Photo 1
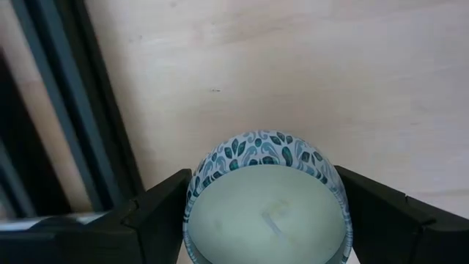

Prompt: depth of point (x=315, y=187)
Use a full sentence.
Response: The scene depth at point (x=315, y=187) is 0.076 m.

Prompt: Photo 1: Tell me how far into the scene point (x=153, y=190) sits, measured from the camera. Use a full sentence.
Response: The distance from the camera to point (x=153, y=190) comes out to 0.081 m.

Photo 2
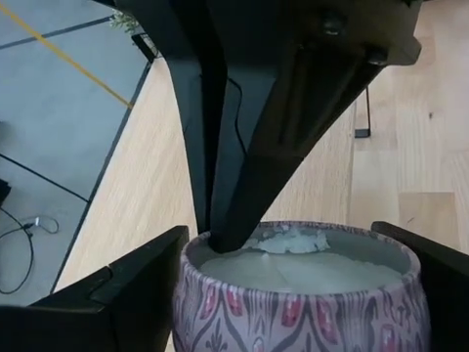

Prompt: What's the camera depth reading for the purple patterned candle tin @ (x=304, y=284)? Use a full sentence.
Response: The purple patterned candle tin @ (x=304, y=284) appears at a camera distance of 0.084 m.

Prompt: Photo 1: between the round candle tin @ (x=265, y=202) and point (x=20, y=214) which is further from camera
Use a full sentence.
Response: Comparing point (x=20, y=214) and the round candle tin @ (x=265, y=202), the more distant object is point (x=20, y=214).

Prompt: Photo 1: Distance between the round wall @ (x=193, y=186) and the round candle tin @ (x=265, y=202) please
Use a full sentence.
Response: The estimated distance from the round candle tin @ (x=265, y=202) to the round wall @ (x=193, y=186) is 0.025 m.

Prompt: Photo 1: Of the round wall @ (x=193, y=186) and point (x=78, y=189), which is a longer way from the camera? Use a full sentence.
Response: Measured from the camera, the farther of the round wall @ (x=193, y=186) and point (x=78, y=189) is point (x=78, y=189).

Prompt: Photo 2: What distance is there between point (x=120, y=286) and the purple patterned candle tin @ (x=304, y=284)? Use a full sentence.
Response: The estimated distance from the purple patterned candle tin @ (x=304, y=284) to point (x=120, y=286) is 0.047 m.

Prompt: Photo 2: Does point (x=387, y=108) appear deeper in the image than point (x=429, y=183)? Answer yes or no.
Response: Yes

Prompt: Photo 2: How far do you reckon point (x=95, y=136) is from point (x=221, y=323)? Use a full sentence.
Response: In the real scene, point (x=95, y=136) and point (x=221, y=323) are separated by 2.202 m, point to point.

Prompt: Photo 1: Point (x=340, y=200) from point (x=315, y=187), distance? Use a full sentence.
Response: Between point (x=340, y=200) and point (x=315, y=187), the distance is 0.010 m.

